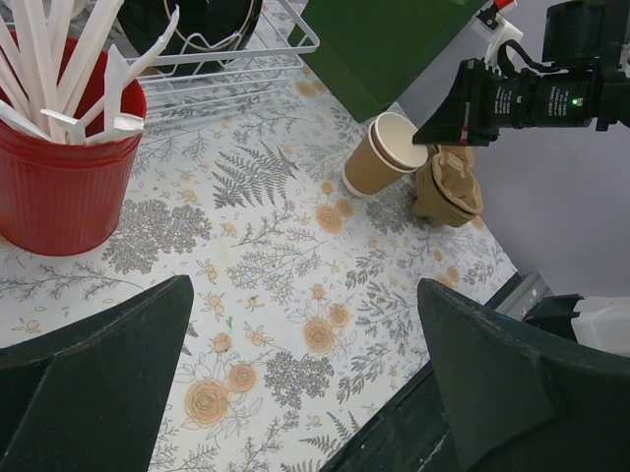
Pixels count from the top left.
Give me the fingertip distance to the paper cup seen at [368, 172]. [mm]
407

